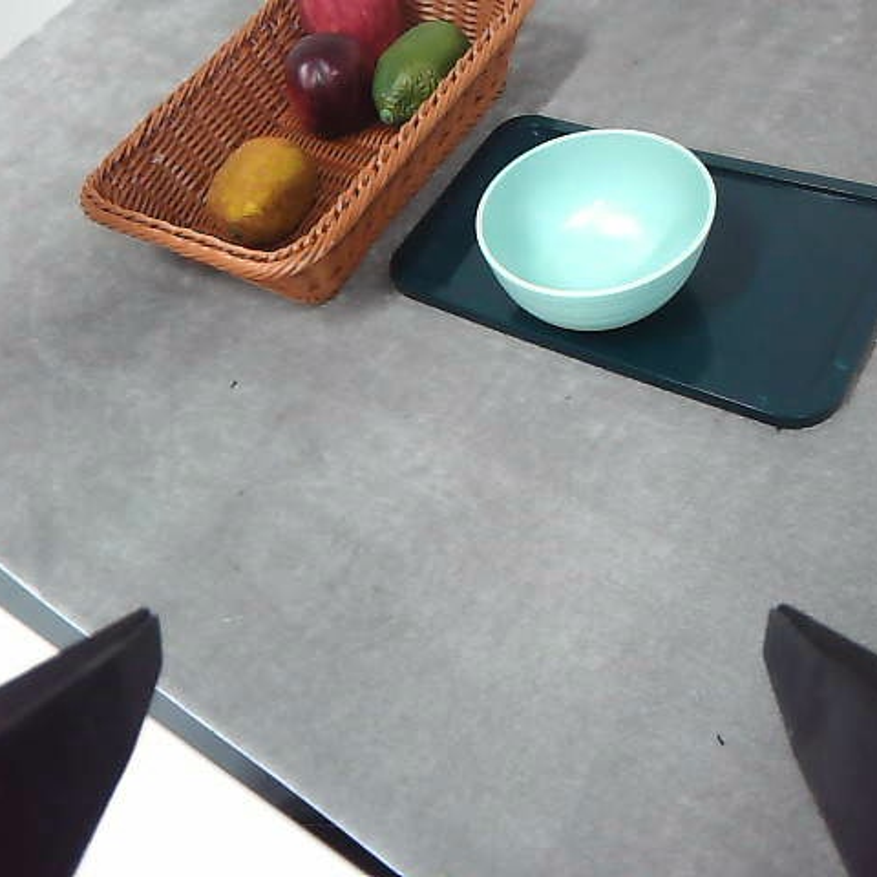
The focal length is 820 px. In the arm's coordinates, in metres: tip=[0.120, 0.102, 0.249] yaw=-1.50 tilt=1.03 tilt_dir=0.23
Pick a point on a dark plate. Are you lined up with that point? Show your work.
Dark plate: at (813, 311)
Going straight down, the gripper lands: below the picture
Error right in the picture ≈ 0.125 m
Error up in the picture ≈ 0.253 m
Picture right, in the arm's axes = (cos(yaw), sin(yaw)) = (cos(-1.50), sin(-1.50)) = (0.071, -0.997)
Picture up, in the arm's axes = (-sin(yaw), cos(yaw)) = (0.997, 0.071)
Move = error right * picture right + error up * picture up = 0.125 * (0.071, -0.997) + 0.253 * (0.997, 0.071) = (0.261, -0.107) m
New position = tip + move = (0.120, 0.102) + (0.261, -0.107) = (0.381, -0.005) m
Distance to move = sqrt(0.261^2 + (-0.107)^2) = 0.282 m
Lined up (within 0.02 m)? 0.282 >= 0.02, so no
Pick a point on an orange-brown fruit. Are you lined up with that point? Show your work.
Orange-brown fruit: at (262, 190)
Going straight down, the gripper lands: below the picture
Error right in the picture ≈ -0.165 m
Error up in the picture ≈ 0.360 m
Picture right, in the arm's axes = (cos(yaw), sin(yaw)) = (cos(-1.50), sin(-1.50)) = (0.071, -0.997)
Picture up, in the arm's axes = (-sin(yaw), cos(yaw)) = (0.997, 0.071)
Move = error right * picture right + error up * picture up = -0.165 * (0.071, -0.997) + 0.360 * (0.997, 0.071) = (0.347, 0.190) m
New position = tip + move = (0.120, 0.102) + (0.347, 0.190) = (0.467, 0.292) m
Distance to move = sqrt(0.347^2 + 0.190^2) = 0.396 m
Lined up (within 0.02 m)? 0.396 >= 0.02, so no
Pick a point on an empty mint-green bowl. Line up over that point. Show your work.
Empty mint-green bowl: at (594, 225)
Going straight down, the gripper lands: below the picture
Error right in the picture ≈ 0.023 m
Error up in the picture ≈ 0.327 m
Picture right, in the arm's axes = (cos(yaw), sin(yaw)) = (cos(-1.50), sin(-1.50)) = (0.071, -0.997)
Picture up, in the arm's axes = (-sin(yaw), cos(yaw)) = (0.997, 0.071)
Move = error right * picture right + error up * picture up = 0.023 * (0.071, -0.997) + 0.327 * (0.997, 0.071) = (0.328, 0.000) m
New position = tip + move = (0.120, 0.102) + (0.328, 0.000) = (0.448, 0.102) m
Distance to move = sqrt(0.328^2 + 0.000^2) = 0.328 m
Lined up already (within 0.02 m)? 0.328 >= 0.02, so no
